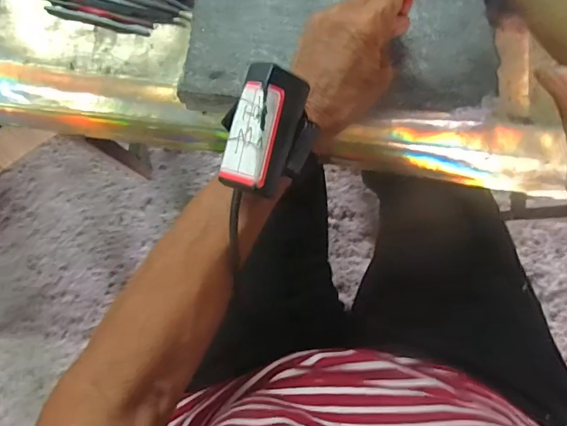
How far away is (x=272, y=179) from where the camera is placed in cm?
24.9

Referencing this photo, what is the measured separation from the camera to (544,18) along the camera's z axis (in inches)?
8.00

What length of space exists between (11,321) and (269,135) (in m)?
0.864

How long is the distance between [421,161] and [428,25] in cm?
13.6

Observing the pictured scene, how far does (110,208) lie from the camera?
2.925 ft

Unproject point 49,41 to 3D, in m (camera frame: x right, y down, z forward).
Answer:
(-0.218, -0.160, 0.381)

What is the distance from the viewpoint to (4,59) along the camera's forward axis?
1.228ft

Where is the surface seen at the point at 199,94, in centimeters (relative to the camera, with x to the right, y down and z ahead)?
(-6.7, -9.4, 34.4)

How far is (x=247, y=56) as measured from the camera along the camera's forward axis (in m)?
0.345

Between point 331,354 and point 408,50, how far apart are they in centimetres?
23.9

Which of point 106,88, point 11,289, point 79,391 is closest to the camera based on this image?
point 79,391

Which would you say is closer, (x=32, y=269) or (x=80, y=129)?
(x=80, y=129)

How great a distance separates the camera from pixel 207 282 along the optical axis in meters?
0.259

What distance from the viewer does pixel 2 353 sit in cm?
85.9

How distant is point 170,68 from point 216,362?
0.264m

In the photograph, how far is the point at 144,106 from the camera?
15.85 inches

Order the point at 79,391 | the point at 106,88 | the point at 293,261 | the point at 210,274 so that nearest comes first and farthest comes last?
the point at 79,391, the point at 210,274, the point at 106,88, the point at 293,261

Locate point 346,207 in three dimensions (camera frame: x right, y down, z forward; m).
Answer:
(0.126, -0.016, 0.961)

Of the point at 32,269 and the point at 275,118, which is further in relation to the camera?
the point at 32,269

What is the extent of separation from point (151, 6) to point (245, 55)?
11.6cm

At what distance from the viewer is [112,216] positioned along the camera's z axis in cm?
87.7

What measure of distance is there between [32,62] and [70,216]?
56.8cm

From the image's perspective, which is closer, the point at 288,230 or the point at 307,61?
the point at 307,61
